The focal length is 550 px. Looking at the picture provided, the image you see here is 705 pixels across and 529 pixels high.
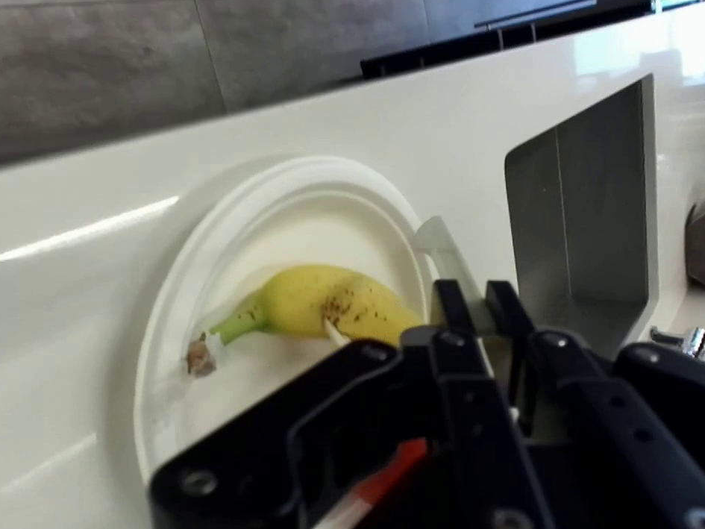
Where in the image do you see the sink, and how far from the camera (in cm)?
(582,214), 103.2 cm

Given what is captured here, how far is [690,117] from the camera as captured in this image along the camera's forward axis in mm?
1107

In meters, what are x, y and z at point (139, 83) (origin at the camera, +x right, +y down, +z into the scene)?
(-0.426, -0.363, 1.111)

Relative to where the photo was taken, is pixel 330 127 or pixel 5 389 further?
pixel 330 127

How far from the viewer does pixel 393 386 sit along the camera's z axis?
0.12 meters

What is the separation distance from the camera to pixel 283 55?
4.565 ft

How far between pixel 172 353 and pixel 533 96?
1.414 ft

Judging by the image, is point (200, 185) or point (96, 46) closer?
point (200, 185)

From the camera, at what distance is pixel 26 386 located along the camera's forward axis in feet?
0.69

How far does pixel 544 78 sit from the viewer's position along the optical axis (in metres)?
0.54

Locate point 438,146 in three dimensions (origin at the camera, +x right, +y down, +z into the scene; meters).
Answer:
(0.064, -0.088, 0.406)

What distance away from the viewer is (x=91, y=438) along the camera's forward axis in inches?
8.97

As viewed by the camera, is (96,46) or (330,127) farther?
(96,46)

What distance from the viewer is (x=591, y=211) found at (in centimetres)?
101.8

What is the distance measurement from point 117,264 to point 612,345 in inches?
33.27

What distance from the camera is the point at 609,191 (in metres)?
0.98

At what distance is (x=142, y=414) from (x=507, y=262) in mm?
362

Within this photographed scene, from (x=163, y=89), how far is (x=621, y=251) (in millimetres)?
965
